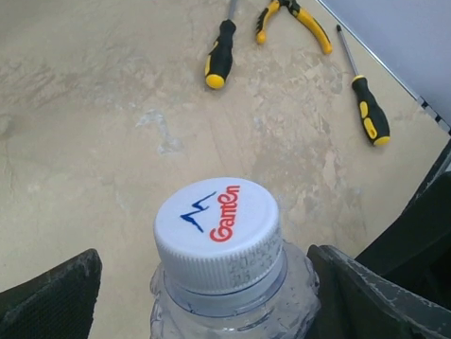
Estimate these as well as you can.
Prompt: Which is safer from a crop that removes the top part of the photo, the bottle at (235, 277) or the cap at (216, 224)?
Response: the bottle

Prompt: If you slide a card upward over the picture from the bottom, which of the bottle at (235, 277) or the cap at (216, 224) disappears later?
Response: the cap

